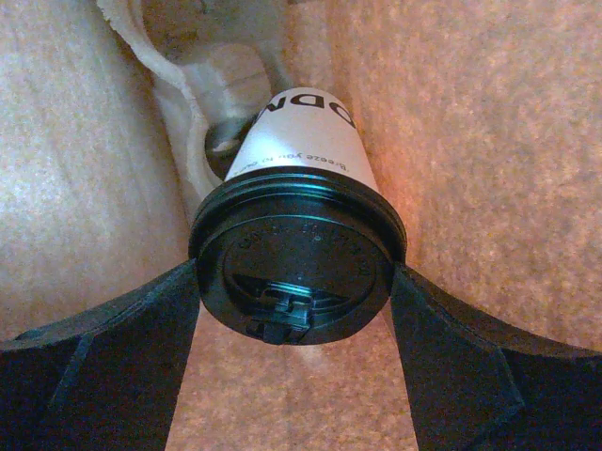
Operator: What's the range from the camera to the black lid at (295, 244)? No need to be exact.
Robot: 13 centimetres.
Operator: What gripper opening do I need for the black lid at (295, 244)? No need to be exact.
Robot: 8 centimetres.
